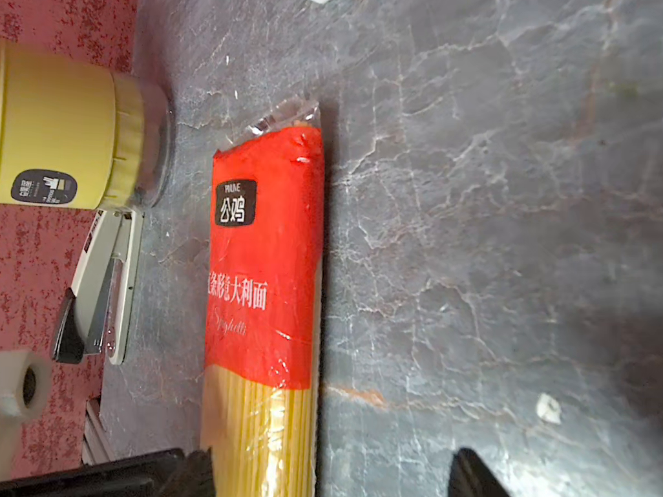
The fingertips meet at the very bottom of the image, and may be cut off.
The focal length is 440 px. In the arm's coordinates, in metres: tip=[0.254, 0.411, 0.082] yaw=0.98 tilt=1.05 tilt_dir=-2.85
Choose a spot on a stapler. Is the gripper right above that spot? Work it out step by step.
Stapler: pixel (92, 325)
Where the gripper would land: (492, 417)
Gap right in the image ≈ -0.382 m
Gap up in the image ≈ 0.000 m
Image right, in the arm's axes = (cos(yaw), sin(yaw)) = (cos(0.98), sin(0.98)) = (0.557, 0.830)
Image up, in the arm's axes = (-sin(yaw), cos(yaw)) = (-0.830, 0.557)
Move = gap right × image right + gap up × image up = -0.382 × (0.557, 0.830) + 0.000 × (-0.830, 0.557) = (-0.213, -0.317) m
Target = tip + move = (0.254, 0.411) + (-0.213, -0.317) = (0.041, 0.094) m
Distance to move = √((-0.213)² + (-0.317)²) = 0.382 m
Lined up (within 0.02 m)? 0.382 ≥ 0.02, so no
